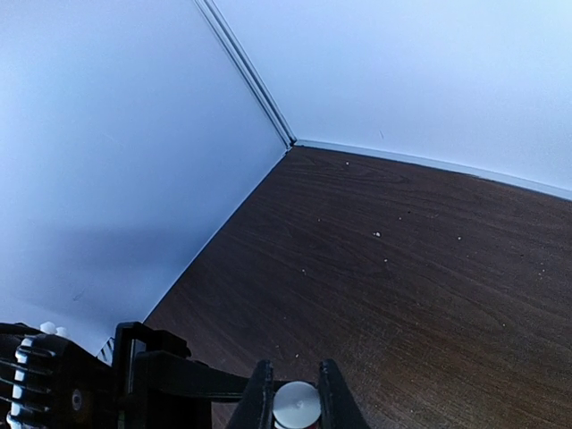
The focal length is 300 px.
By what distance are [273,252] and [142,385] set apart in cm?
46.5

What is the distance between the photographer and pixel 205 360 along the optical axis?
1.580 ft

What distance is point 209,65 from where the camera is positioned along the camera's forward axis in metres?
0.651

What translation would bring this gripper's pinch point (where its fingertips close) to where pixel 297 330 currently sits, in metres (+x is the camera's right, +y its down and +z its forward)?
(0.009, 0.129, 0.358)

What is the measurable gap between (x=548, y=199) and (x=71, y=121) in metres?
0.875

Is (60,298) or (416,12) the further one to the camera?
(60,298)

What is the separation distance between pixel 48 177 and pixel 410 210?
690mm

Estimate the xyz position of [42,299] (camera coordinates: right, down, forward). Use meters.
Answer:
(-0.542, 0.191, 0.490)

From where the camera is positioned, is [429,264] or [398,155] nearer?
[429,264]

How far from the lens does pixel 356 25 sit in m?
0.440

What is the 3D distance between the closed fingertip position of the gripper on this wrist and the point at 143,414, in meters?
0.081

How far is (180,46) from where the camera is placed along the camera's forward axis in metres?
0.588

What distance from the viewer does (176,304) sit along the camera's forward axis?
0.608 metres

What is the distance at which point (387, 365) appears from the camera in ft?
1.152

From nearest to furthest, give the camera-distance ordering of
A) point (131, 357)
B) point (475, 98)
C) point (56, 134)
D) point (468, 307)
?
point (131, 357)
point (468, 307)
point (475, 98)
point (56, 134)

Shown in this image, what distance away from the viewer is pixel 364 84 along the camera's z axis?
21.07 inches

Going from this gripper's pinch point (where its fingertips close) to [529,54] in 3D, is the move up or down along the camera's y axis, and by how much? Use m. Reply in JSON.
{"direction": "up", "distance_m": 0.265}

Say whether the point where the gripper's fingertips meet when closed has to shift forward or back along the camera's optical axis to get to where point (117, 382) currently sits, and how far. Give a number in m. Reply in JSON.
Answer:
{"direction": "forward", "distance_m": 0.027}

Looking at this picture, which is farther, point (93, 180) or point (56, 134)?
point (93, 180)

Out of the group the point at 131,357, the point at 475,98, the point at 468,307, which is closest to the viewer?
the point at 131,357

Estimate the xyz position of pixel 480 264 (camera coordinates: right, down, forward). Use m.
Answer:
(0.275, 0.075, 0.375)

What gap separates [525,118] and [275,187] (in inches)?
21.44

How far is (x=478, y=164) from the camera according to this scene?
0.480m

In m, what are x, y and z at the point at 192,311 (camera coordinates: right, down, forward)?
(-0.198, 0.201, 0.574)

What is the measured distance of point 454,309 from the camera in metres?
0.355

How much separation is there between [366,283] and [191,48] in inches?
24.38

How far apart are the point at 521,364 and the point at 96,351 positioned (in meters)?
0.861
